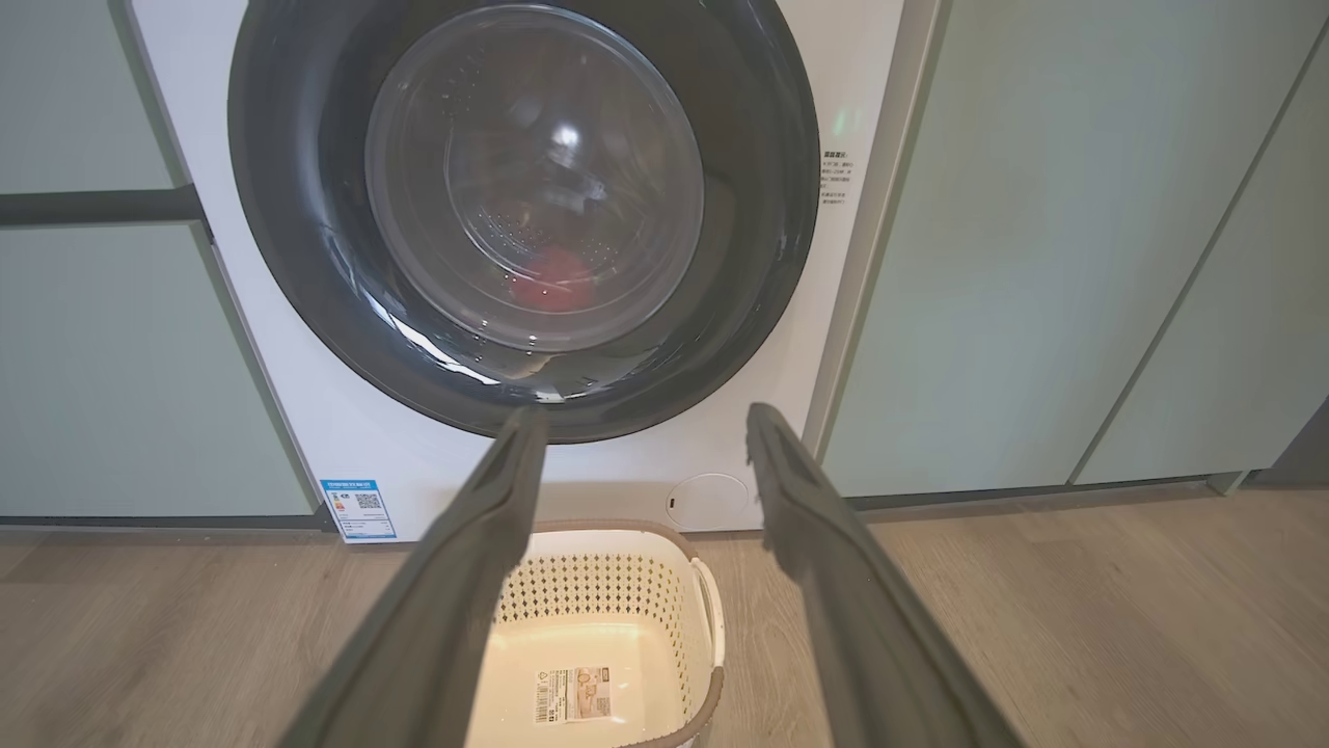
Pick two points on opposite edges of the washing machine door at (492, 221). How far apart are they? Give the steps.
Actual span ≈ 47.6 cm
Edge pixels: (248, 221), (814, 221)
Span in pixels = 814 − 248 = 566 px
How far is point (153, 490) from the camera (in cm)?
61.1
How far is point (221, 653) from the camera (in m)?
0.59
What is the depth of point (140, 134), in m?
0.40
